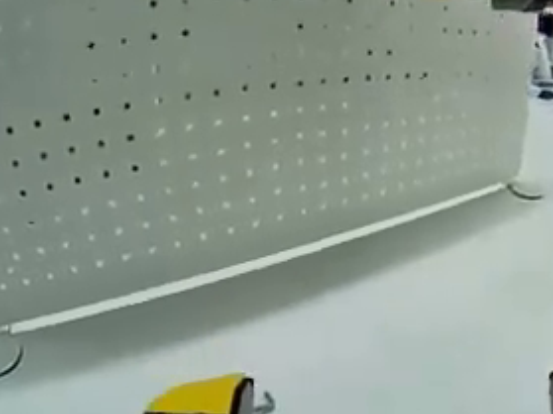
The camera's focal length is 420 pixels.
estimated depth of point 175,353: 325 millimetres
estimated depth of point 548,187: 555 millimetres
estimated depth of point 264,66: 355 millimetres
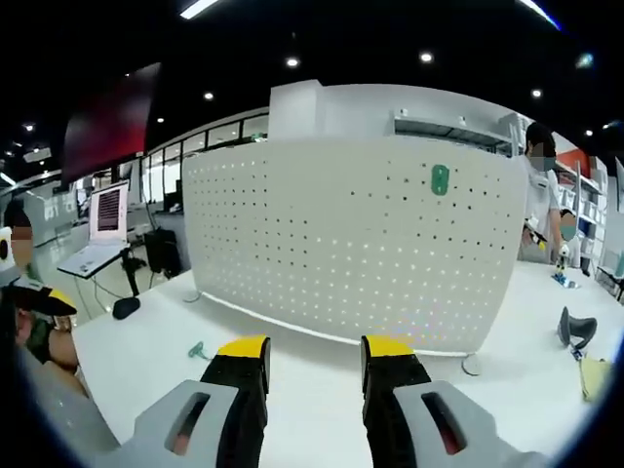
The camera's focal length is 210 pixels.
estimated depth of point 210,129: 3771 millimetres
estimated depth of point 331,150: 294 millimetres
estimated depth of point 271,107: 2490 millimetres
